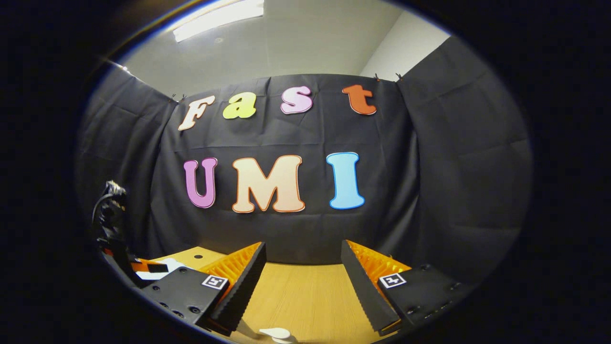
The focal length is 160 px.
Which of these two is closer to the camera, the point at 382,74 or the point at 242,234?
the point at 242,234

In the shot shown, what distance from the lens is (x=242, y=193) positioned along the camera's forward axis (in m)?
0.754

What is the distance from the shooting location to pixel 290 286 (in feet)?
1.630

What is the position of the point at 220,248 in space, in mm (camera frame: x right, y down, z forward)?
(-513, 495, 720)

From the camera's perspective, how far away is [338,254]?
2.311 ft

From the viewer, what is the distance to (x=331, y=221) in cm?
73.2

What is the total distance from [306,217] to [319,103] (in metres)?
0.768

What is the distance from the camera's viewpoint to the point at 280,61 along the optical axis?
6.106 feet

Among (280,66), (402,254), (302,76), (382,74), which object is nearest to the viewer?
(402,254)

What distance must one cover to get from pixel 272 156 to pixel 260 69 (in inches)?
95.50

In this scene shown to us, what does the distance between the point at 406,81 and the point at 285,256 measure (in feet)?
5.147

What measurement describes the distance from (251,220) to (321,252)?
41.1 centimetres

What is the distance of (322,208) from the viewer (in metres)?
0.748

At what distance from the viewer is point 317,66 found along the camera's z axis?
200.9cm

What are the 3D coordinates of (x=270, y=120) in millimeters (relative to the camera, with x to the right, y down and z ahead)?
(-218, -384, 867)

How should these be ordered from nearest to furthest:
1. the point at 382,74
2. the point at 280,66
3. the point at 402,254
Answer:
the point at 402,254 < the point at 382,74 < the point at 280,66

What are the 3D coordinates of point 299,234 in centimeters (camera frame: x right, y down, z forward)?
(-3.3, 34.1, 72.6)

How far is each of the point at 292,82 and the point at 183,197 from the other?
3.883ft

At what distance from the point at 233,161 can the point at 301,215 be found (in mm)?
501

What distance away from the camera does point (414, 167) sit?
75.7 cm

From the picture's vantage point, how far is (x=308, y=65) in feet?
6.511

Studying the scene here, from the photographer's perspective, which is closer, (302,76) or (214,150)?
(214,150)

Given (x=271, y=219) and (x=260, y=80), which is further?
(x=260, y=80)
